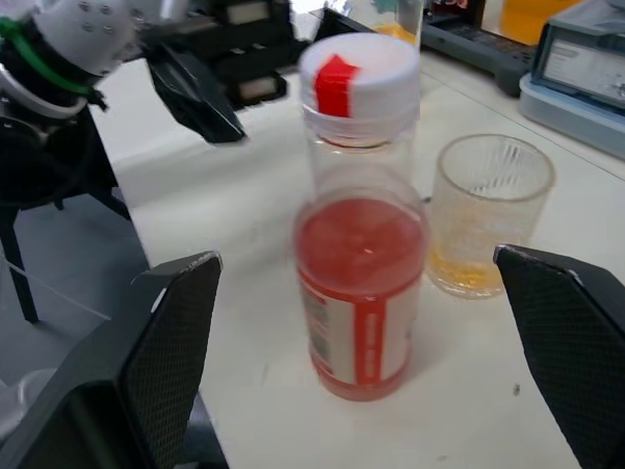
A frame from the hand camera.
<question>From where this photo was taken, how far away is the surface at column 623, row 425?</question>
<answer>around 6.2 cm</answer>
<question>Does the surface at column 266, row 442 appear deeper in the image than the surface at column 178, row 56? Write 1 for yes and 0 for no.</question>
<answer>1</answer>
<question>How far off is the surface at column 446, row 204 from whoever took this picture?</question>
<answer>around 24.9 cm</answer>
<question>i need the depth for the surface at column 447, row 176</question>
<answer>around 26.1 cm</answer>
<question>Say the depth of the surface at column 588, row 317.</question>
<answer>around 6.8 cm</answer>
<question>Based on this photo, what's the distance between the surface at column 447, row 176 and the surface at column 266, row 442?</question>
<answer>around 19.3 cm</answer>
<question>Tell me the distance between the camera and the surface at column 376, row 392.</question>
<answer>around 23.3 cm</answer>
